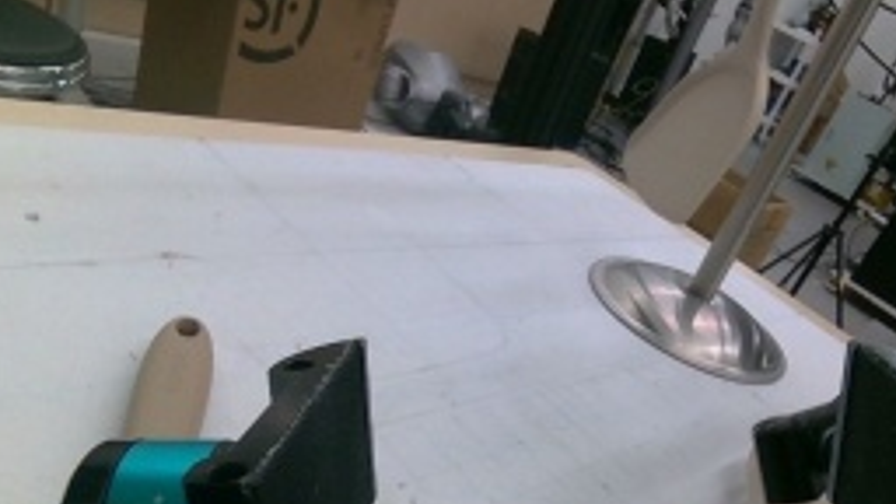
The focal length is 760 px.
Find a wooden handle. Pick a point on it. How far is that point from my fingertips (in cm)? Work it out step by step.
Where the fingertips would meet: pixel (601, 401), depth ≈ 11.2 cm
Wooden handle: pixel (173, 379), depth ≈ 24.9 cm
Forward = object depth − fingertip depth = 24.9 − 11.2 = 13.7 cm
Right of the fingertips ≈ -12.8 cm
Down from the fingertips ≈ 0.1 cm
Straight-line distance = √(forward² + right² + down²) = √(13.7² + (-12.8)² + 0.1²) = 18.7 cm
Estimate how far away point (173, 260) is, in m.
0.334
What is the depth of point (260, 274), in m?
0.353
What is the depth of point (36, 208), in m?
0.326
